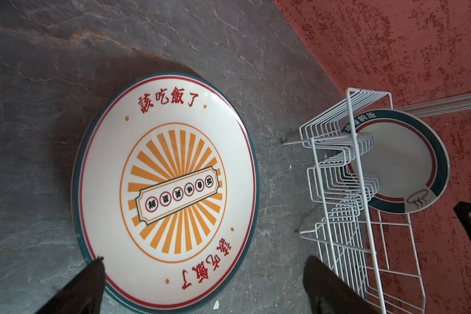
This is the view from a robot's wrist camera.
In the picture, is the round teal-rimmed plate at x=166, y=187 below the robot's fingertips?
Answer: no
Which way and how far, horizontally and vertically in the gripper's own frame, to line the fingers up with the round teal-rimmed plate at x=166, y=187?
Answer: 0.035 m left; 0.036 m down
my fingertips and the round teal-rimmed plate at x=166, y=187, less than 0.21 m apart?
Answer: yes
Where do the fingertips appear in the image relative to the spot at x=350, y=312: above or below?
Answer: above
